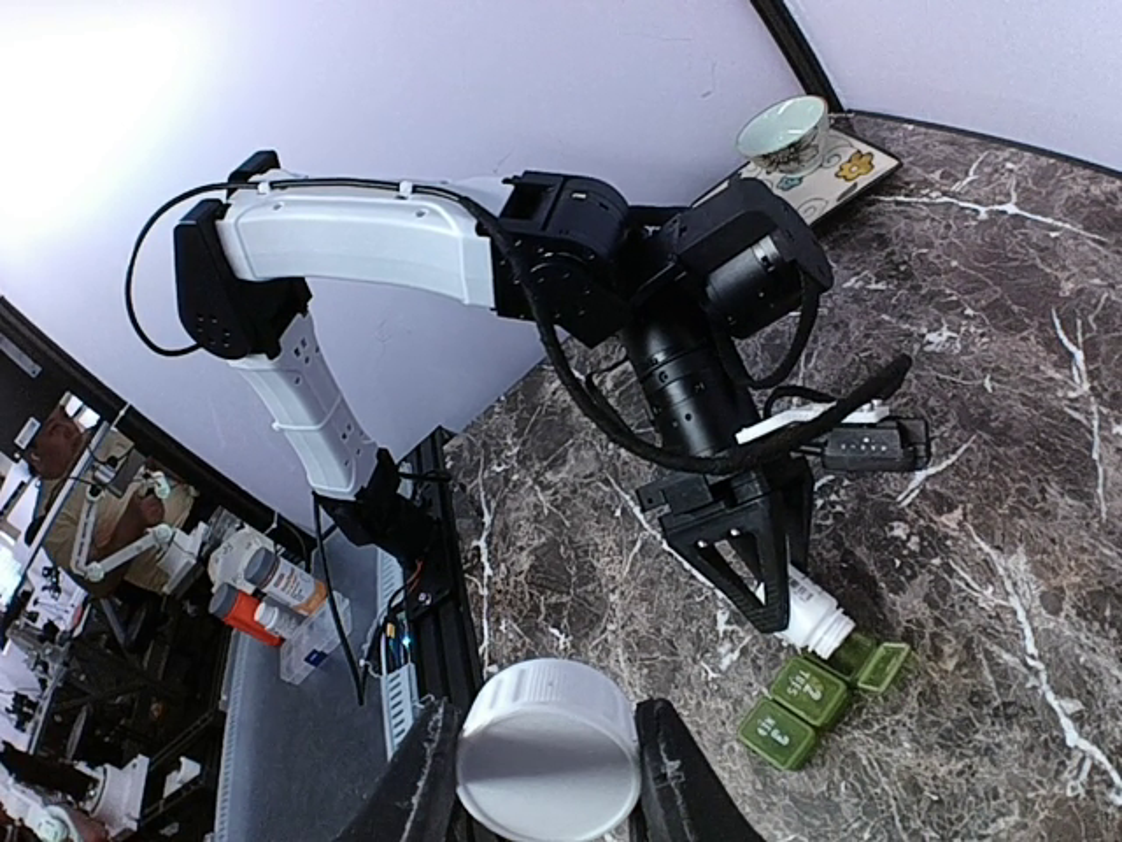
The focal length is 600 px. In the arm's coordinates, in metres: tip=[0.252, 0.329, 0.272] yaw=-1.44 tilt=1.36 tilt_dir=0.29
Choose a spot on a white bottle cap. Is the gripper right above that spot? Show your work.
White bottle cap: at (547, 762)
Spot straight below the gripper: (546, 727)
Gap right in the image ≈ 0.007 m
Gap up in the image ≈ -0.010 m
Image right, in the arm's axes = (cos(yaw), sin(yaw)) = (cos(-1.44), sin(-1.44)) = (0.130, -0.991)
Image up, in the arm's axes = (-sin(yaw), cos(yaw)) = (0.991, 0.130)
Move = gap right · image right + gap up · image up = 0.007 · (0.130, -0.991) + (-0.010) · (0.991, 0.130) = (-0.009, -0.008) m
New position = tip + move = (0.252, 0.329) + (-0.009, -0.008) = (0.243, 0.321) m
Length of the move = √((-0.009)² + (-0.008)²) = 0.012 m
Lined up (within 0.02 m)? 0.012 < 0.02, so yes
